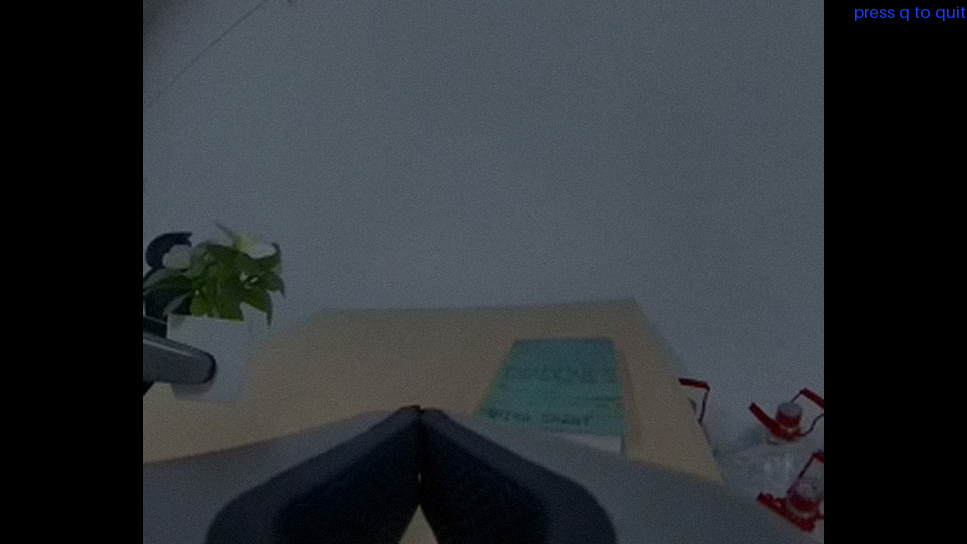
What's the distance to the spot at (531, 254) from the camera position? 35.3 inches
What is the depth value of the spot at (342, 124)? 38.3 inches
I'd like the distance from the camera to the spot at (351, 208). 40.3 inches
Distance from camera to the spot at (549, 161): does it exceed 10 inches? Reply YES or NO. YES
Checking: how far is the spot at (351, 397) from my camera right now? 19.2 inches
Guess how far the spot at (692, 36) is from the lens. 26.6 inches
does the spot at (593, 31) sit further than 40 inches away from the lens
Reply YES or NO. NO
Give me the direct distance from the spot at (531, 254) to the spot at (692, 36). 27.6 inches
